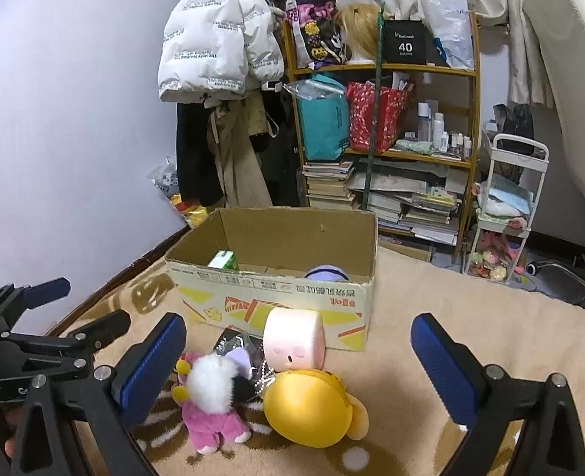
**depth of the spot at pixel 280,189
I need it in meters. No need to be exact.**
~1.24 m

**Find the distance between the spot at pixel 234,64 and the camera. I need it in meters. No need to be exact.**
~0.69 m

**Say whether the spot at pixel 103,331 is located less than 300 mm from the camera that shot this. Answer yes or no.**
yes

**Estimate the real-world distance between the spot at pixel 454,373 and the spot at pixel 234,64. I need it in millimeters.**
~886 mm

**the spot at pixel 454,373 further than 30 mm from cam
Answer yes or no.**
yes

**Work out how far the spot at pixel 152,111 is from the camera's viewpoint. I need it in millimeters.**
~1022 mm

